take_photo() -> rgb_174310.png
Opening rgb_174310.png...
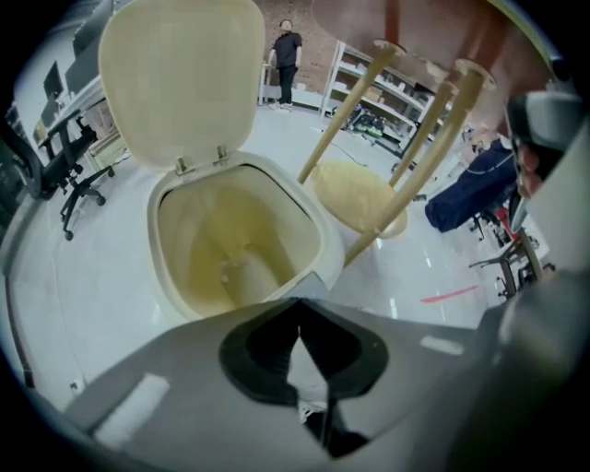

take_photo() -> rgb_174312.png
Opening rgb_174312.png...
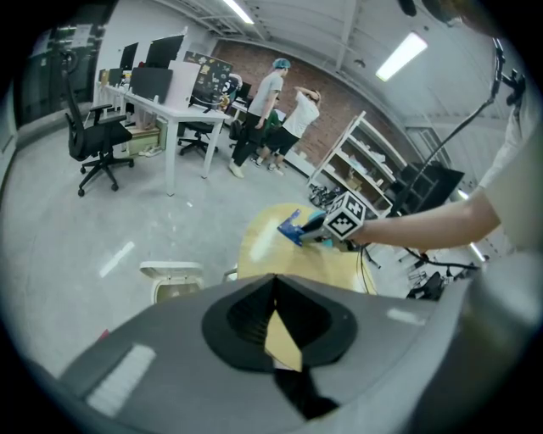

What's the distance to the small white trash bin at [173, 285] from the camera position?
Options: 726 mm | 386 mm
386 mm

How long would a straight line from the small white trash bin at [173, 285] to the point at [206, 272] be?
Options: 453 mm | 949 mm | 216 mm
453 mm

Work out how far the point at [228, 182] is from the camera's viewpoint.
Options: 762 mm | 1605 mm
1605 mm

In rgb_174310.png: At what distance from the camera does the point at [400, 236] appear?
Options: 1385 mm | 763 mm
763 mm

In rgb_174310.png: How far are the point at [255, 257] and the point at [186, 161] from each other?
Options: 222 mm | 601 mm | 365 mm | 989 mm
365 mm

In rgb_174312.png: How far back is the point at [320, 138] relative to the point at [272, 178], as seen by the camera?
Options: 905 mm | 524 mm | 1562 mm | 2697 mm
524 mm

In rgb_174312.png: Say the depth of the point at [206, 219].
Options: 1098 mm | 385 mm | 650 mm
1098 mm

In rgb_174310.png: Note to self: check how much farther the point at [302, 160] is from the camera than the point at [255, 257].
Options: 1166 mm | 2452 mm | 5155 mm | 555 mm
555 mm

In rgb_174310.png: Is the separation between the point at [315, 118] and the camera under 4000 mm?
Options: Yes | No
Yes

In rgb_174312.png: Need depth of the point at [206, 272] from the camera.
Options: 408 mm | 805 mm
805 mm

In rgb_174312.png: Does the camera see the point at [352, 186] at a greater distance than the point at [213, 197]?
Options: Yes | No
Yes

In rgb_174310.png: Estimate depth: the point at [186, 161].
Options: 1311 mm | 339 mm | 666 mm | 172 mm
172 mm

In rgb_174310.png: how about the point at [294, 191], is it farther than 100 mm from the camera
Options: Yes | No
Yes

